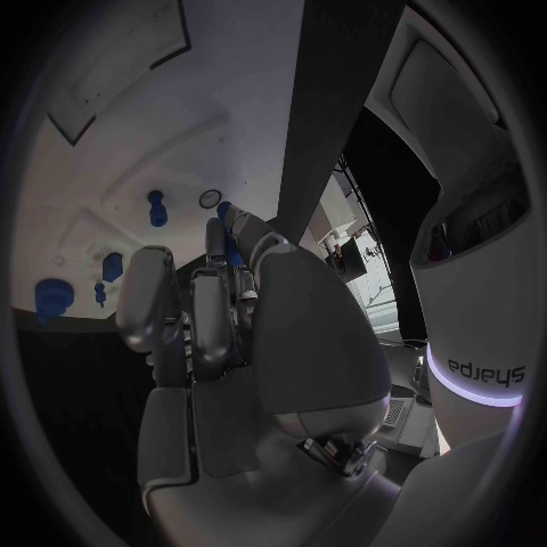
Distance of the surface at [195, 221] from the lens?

154 millimeters

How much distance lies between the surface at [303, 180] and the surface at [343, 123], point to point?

81 millimeters

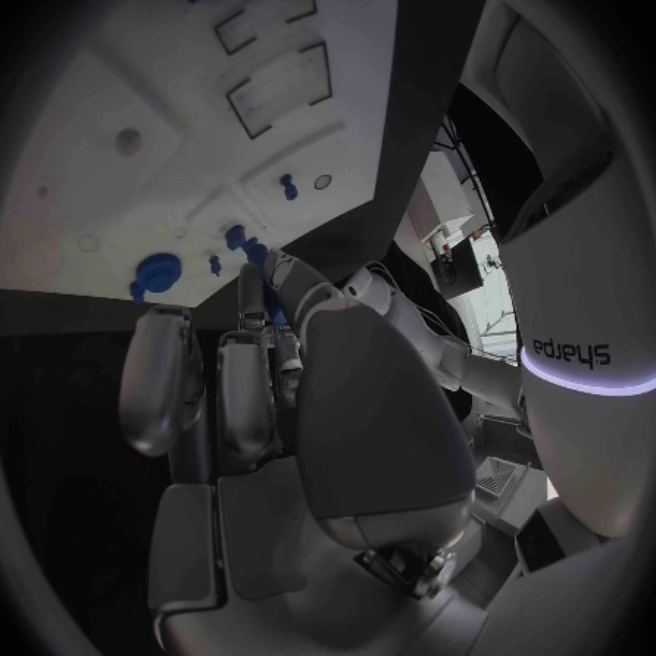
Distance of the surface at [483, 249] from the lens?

2795 millimeters

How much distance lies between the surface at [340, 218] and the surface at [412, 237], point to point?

1612 millimeters

